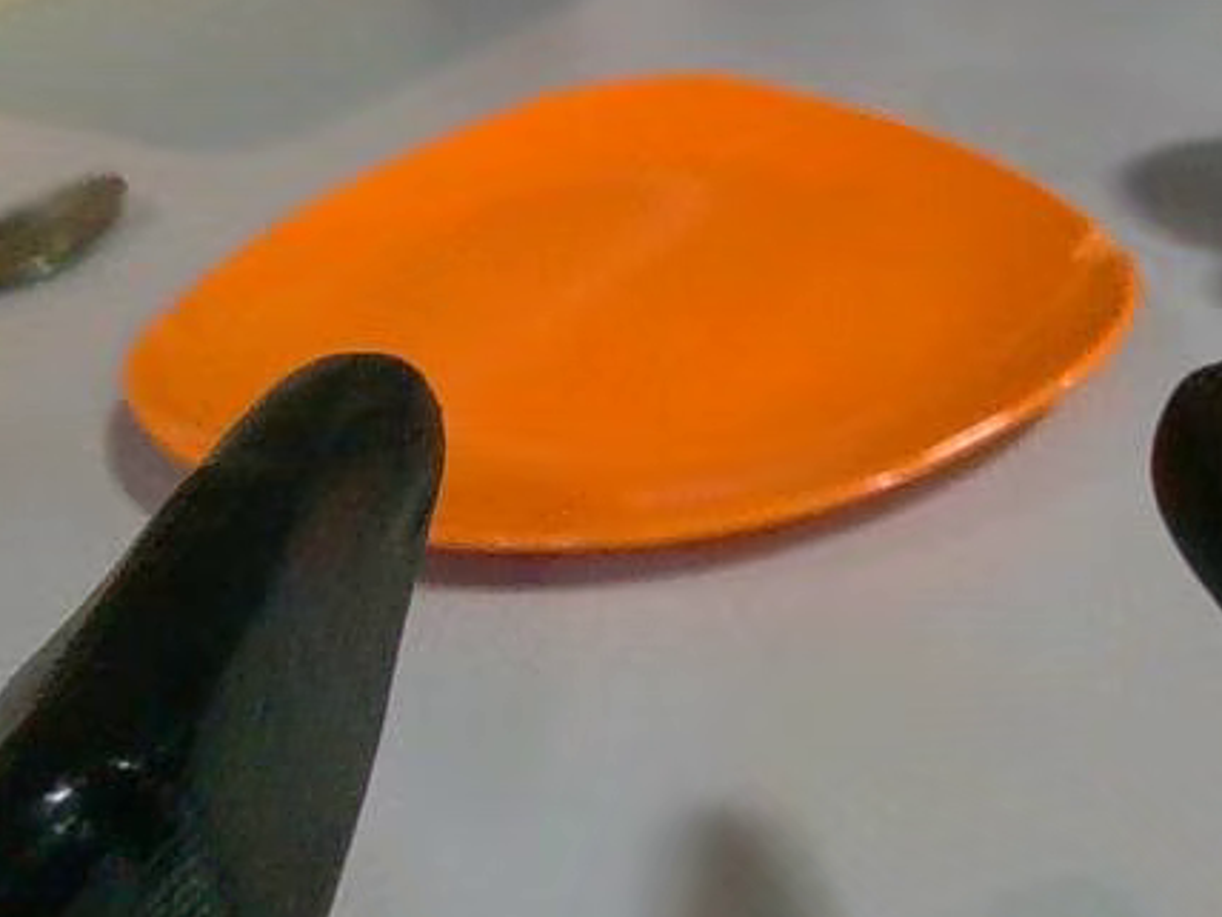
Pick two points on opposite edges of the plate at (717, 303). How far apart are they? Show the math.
True size ≈ 22.1 cm
Edge pixels: (124, 378), (1125, 253)
Size in pixels = √((1125 - 124)² + (378 - 253)²) = 1009 px
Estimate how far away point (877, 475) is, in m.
0.200
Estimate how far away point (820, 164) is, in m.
0.336
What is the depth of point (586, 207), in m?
0.330
